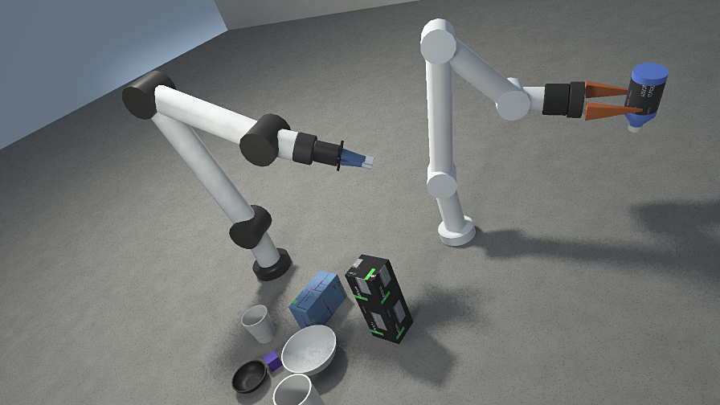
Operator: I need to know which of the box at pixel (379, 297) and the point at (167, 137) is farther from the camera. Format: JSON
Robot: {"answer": "point at (167, 137)"}
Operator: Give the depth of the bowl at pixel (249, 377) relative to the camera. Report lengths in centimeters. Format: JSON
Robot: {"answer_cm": 114.8}
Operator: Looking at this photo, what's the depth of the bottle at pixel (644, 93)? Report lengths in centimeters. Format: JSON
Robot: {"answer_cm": 100.9}
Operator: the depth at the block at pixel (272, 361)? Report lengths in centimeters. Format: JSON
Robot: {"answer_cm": 113.3}
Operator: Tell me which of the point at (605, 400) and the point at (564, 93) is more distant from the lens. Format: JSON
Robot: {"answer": "point at (564, 93)"}
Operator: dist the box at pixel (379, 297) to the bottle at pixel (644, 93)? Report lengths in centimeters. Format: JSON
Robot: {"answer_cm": 68.8}
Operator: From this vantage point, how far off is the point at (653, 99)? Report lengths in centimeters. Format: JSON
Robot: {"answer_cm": 101.4}
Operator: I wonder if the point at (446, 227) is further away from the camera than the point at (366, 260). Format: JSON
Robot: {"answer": true}
